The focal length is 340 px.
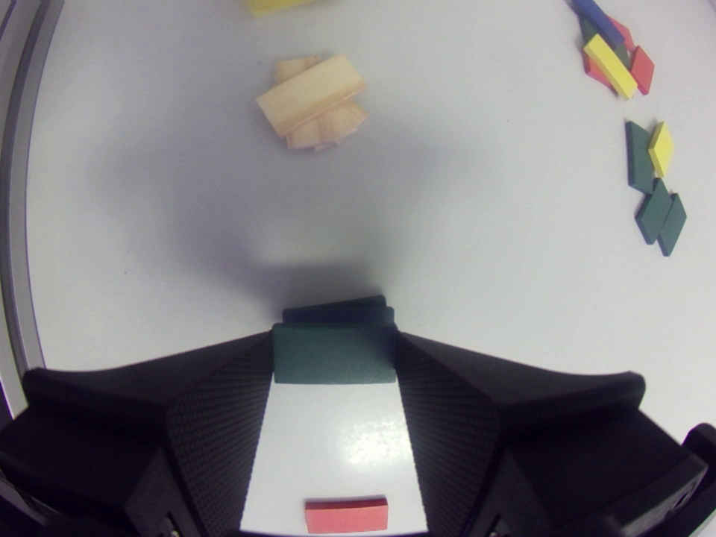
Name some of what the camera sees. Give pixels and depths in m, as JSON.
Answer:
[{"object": "green brick", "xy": [333, 359], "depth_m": 0.143}]

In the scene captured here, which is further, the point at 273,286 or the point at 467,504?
the point at 273,286

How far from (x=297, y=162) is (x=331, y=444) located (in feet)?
0.415

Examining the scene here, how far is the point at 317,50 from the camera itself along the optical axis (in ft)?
0.434

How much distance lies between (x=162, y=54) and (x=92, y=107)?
4.8 cm

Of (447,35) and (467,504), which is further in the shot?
(447,35)

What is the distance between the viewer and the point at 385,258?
0.140 meters

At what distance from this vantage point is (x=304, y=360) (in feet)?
0.466

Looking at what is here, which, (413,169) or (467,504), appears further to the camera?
(413,169)

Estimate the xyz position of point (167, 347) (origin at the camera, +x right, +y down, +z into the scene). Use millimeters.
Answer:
(-85, 37, 134)

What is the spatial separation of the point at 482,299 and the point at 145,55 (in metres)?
0.205

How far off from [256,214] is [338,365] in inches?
2.86

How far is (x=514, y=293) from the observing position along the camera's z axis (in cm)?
14.6

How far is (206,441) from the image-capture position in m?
0.068

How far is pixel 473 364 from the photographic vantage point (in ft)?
0.266

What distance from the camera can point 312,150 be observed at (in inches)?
5.32

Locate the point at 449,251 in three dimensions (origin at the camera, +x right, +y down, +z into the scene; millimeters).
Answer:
(39, -7, 142)

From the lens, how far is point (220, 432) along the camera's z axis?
0.078 meters
